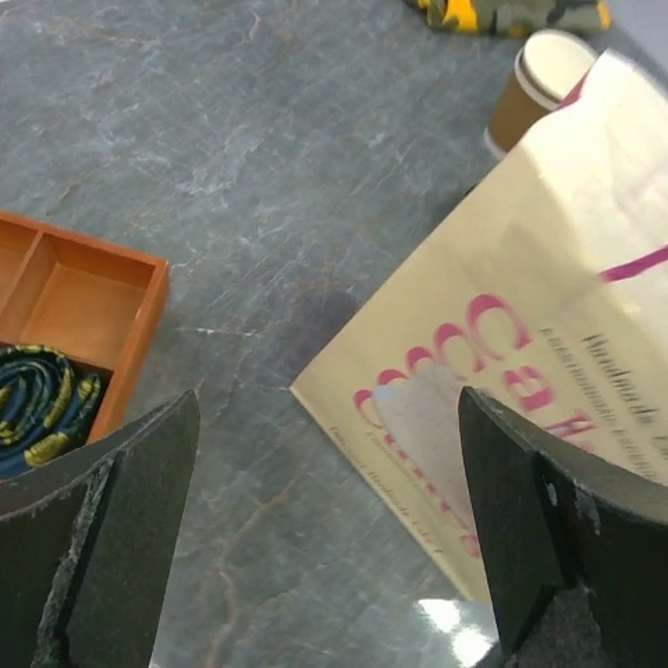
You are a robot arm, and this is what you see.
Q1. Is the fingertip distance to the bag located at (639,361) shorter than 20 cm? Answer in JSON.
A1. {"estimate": true}

